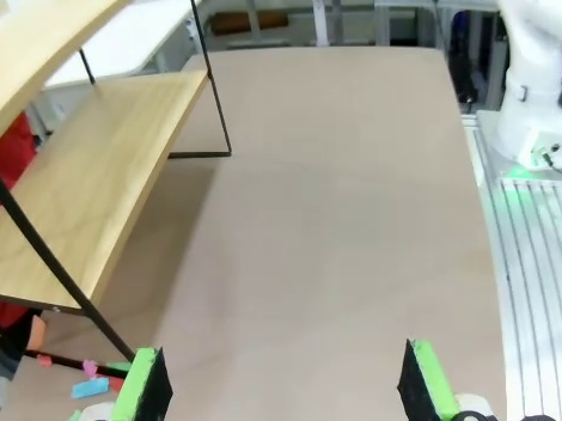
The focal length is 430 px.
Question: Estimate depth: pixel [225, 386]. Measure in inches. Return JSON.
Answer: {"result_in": 17.4}

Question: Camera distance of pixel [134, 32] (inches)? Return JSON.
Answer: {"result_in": 48.5}

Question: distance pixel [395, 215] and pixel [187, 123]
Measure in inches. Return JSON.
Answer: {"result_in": 17.3}

